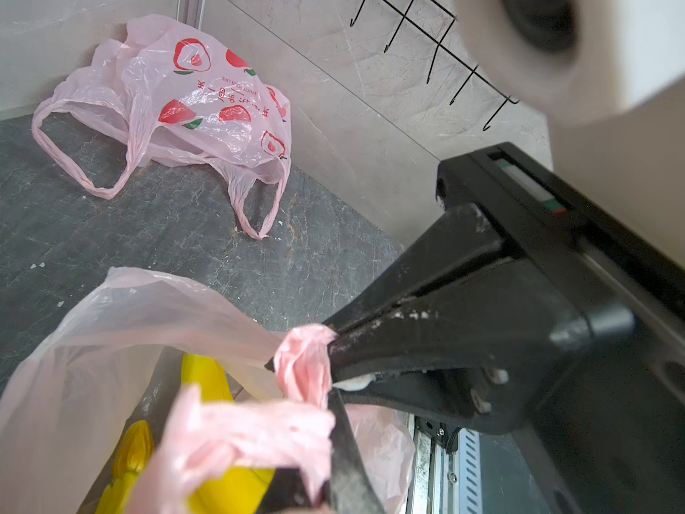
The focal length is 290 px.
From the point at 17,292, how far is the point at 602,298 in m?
0.439

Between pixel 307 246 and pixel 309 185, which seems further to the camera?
pixel 309 185

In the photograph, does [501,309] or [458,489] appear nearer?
[501,309]

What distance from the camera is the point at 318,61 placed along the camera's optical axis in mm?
581

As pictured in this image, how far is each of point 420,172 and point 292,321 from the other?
43.2cm

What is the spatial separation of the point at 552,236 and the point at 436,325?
1.41 inches

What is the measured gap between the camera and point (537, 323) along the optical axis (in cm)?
6.4

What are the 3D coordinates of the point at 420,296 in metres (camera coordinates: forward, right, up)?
(0.084, 0.021, -0.010)

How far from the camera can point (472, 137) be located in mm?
585

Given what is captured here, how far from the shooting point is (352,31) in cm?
53.6

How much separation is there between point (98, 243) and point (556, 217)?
0.444m

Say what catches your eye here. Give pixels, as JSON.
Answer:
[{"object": "white housing", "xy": [643, 58]}]

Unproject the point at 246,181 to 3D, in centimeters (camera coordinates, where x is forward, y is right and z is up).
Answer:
(51.6, -18.0, 13.2)

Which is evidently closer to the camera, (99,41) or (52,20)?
(52,20)

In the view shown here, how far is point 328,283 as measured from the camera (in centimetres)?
50.4

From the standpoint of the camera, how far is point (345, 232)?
613 millimetres

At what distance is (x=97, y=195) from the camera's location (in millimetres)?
354

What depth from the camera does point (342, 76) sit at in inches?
23.05
